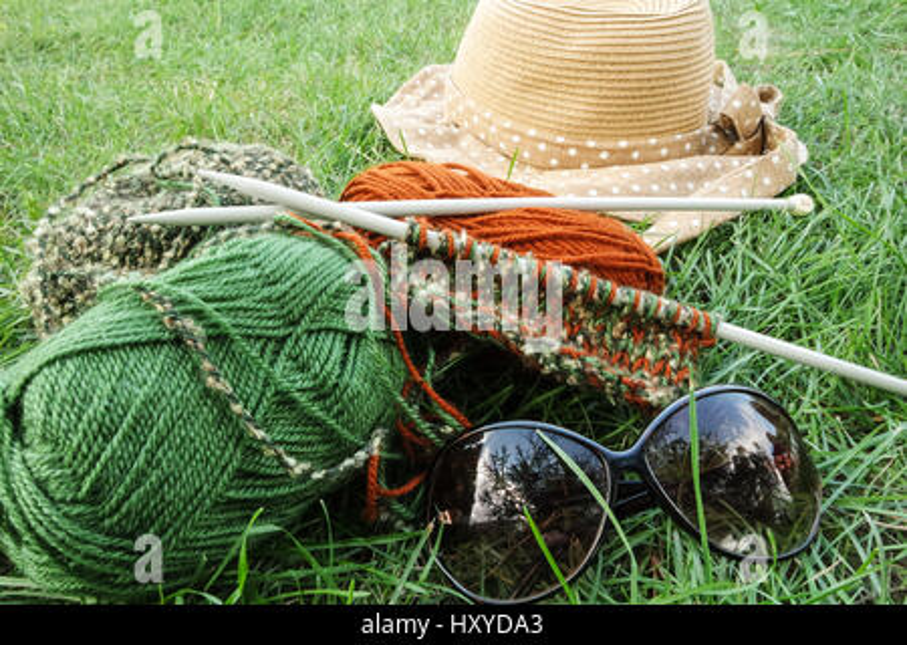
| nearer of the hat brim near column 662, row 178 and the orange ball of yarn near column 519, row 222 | the orange ball of yarn |
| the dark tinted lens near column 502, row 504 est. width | 69 millimeters |
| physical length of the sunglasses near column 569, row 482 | 153 millimeters |
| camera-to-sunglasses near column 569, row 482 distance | 346 millimeters |
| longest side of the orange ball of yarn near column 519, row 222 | 148 millimeters |
